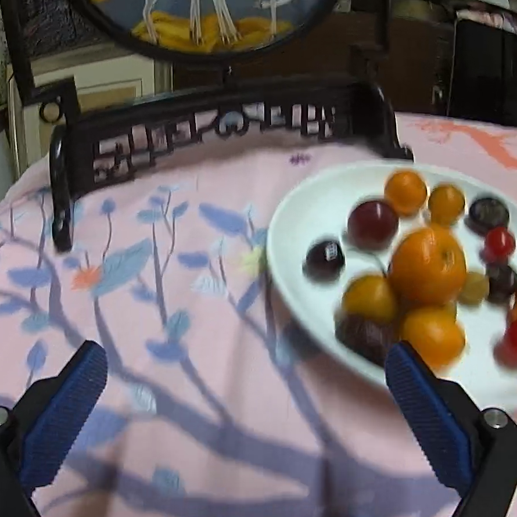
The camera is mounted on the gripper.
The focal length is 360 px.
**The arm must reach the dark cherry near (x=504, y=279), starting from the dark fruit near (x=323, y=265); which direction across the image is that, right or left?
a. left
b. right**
b

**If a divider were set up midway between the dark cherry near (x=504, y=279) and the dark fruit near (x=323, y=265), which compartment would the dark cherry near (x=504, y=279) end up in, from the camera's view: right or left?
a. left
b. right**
b

